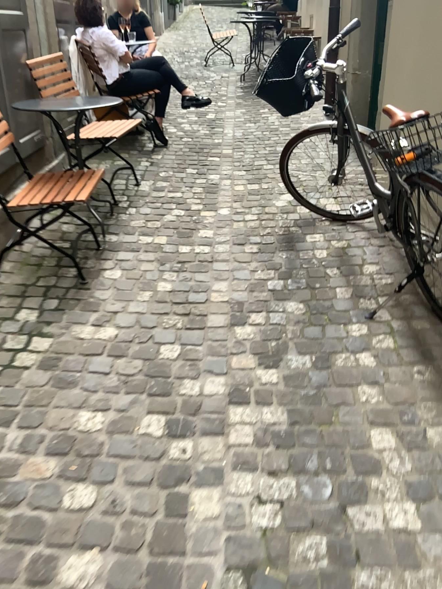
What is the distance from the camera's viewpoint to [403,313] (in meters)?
2.42

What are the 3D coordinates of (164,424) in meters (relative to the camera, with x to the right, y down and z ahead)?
(-0.21, 0.47, 1.91)

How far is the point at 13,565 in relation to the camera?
145cm

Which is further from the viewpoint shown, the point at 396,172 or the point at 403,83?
the point at 403,83

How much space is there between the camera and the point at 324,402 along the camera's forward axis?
6.53 feet

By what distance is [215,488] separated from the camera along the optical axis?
1.68 m

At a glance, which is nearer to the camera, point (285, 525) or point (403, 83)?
point (285, 525)

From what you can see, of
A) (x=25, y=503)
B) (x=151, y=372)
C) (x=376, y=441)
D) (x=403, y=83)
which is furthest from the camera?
(x=403, y=83)

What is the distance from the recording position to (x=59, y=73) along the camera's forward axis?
3.44 meters

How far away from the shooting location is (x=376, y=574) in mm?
1406

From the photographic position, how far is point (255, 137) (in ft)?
16.3

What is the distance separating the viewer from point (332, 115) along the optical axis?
2725mm

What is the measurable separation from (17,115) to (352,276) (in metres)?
2.23

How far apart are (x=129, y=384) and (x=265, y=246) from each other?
1.33m

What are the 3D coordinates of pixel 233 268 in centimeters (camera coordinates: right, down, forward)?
(7, -14, 287)

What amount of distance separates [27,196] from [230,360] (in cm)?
130

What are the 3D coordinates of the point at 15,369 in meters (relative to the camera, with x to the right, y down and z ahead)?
(-0.82, 0.30, 2.12)

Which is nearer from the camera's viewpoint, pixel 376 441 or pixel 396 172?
pixel 376 441

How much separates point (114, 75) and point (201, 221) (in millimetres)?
1794

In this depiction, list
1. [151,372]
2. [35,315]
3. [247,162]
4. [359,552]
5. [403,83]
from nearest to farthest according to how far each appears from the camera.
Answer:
[359,552]
[151,372]
[35,315]
[403,83]
[247,162]

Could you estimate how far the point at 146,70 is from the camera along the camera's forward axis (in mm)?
4555

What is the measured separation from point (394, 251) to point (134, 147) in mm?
2650

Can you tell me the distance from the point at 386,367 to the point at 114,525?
120cm
